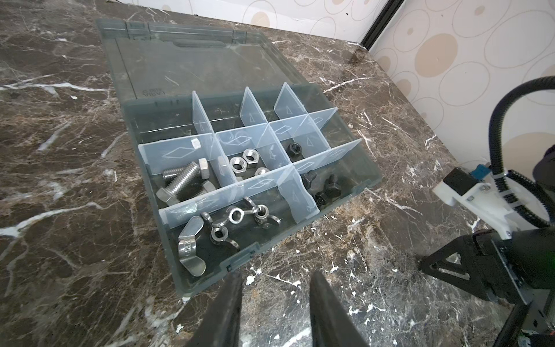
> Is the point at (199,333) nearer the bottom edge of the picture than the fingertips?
yes
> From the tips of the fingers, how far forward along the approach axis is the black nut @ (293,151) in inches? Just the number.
9
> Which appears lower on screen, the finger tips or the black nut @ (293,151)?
the finger tips
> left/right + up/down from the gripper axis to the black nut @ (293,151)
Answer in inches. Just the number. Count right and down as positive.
1, 1
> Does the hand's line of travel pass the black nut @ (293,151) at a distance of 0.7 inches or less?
no
